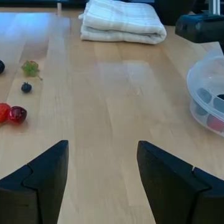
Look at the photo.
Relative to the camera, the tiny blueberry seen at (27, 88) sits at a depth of 11.4 inches.
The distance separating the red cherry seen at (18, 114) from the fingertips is 6.2 inches.
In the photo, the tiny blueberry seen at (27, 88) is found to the left of the gripper.
